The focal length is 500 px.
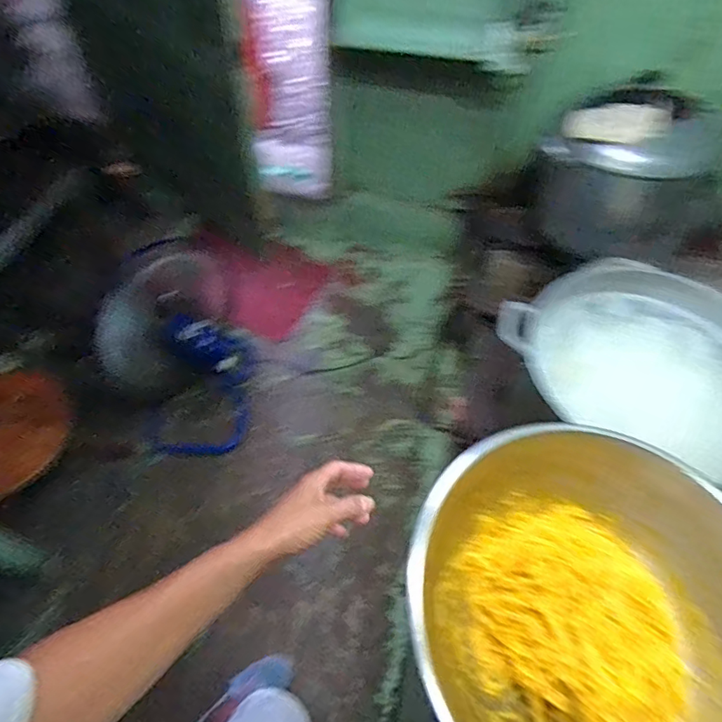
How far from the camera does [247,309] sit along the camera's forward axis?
195.6 centimetres

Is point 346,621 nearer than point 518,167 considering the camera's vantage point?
Yes

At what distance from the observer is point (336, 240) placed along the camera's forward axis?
6.720 feet

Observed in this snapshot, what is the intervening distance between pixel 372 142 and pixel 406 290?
20.82 inches

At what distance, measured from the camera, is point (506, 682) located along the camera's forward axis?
65.6 centimetres

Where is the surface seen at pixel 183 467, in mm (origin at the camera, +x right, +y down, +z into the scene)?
(-545, 328, 1543)

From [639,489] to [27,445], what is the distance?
1.275 meters

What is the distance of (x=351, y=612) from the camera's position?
1279 mm

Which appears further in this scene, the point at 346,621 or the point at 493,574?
the point at 346,621

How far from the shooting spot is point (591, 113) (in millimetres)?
1240

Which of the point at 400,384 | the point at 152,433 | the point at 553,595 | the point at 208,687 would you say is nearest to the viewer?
the point at 553,595

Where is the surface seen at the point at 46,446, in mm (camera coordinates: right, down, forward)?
(-766, 208, 1218)

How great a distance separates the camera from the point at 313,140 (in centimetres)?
212.5

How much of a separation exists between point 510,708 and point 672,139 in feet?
4.516

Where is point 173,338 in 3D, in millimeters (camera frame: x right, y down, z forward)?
(-519, -62, 1385)

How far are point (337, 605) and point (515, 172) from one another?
1.350 m

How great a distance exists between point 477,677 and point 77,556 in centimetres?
121.0

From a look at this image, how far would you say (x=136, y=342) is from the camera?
1.332 meters

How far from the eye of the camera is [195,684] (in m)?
1.208

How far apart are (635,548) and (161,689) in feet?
3.626

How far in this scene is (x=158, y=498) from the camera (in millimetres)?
1516

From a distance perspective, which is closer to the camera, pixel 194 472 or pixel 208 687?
pixel 208 687

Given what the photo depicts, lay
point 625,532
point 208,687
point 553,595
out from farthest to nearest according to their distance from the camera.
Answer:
point 208,687 → point 625,532 → point 553,595
